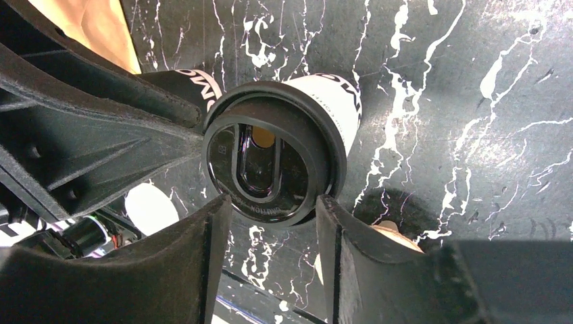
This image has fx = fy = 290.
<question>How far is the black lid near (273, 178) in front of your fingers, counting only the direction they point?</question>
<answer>Around 12 mm</answer>
